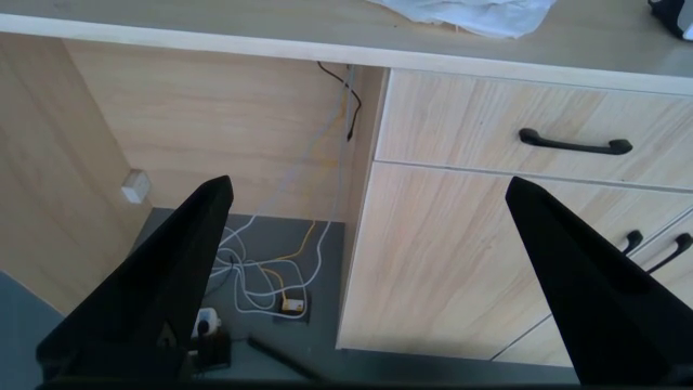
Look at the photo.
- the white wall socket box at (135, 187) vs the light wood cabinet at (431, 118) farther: white wall socket box
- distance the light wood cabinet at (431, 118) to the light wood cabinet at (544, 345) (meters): 0.797
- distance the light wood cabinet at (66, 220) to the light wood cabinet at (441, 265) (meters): 0.931
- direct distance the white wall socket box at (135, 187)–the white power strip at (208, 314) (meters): 0.454
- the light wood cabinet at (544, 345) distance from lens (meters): 0.925
